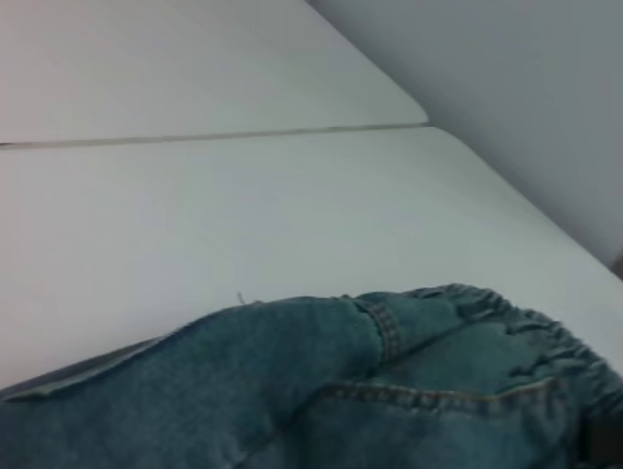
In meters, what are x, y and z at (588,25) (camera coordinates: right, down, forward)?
(0.228, -0.172, 0.745)

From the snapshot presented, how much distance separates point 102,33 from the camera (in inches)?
22.49

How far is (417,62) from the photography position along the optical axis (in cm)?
83.1

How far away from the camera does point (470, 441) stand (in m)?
0.34

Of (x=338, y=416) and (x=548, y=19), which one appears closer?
(x=338, y=416)

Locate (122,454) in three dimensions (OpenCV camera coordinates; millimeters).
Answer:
(-61, 71, 291)

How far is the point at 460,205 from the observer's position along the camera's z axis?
676 millimetres

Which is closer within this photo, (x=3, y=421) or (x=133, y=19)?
(x=3, y=421)

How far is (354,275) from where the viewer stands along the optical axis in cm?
50.7

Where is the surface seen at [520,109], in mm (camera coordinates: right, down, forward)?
(183, -109, 786)

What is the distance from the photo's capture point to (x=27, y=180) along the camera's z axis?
0.41m

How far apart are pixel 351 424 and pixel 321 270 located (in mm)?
161

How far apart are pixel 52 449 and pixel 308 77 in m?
0.48

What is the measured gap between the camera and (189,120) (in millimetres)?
544

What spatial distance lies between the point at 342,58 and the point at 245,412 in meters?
0.52

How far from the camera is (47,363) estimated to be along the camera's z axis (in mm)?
333

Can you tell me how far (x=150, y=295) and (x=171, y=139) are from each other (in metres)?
0.14

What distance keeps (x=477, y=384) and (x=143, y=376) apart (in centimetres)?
13.9

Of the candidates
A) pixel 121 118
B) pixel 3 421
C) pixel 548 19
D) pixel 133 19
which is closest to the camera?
pixel 3 421

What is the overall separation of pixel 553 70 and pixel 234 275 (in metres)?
0.43

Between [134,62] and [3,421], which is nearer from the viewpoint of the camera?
[3,421]

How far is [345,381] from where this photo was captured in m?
0.35

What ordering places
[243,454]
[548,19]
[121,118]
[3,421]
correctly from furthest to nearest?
[548,19] > [121,118] > [243,454] > [3,421]
